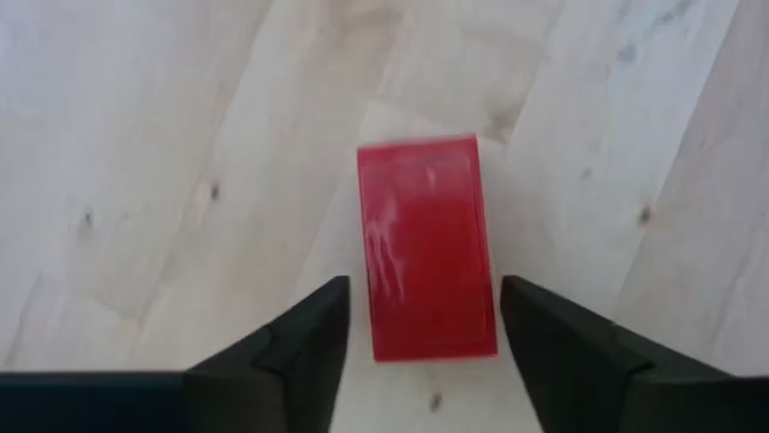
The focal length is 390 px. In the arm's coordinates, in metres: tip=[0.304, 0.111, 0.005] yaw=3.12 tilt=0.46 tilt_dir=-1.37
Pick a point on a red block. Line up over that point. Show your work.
Red block: at (427, 245)
Spot straight below the gripper: (423, 288)
Error right in the image ≈ 0.002 m
Error up in the image ≈ 0.011 m
Image right, in the arm's axes = (cos(yaw), sin(yaw)) = (cos(3.12), sin(3.12)) = (-1.000, 0.022)
Image up, in the arm's axes = (-sin(yaw), cos(yaw)) = (-0.022, -1.000)
Move = error right × image right + error up × image up = 0.002 × (-1.000, 0.022) + 0.011 × (-0.022, -1.000) = (-0.002, -0.011) m
New position = tip + move = (0.304, 0.111) + (-0.002, -0.011) = (0.302, 0.100) m
Distance to move = √((-0.002)² + (-0.011)²) = 0.011 m
Lined up already (within 0.02 m)? 0.011 < 0.02, so yes
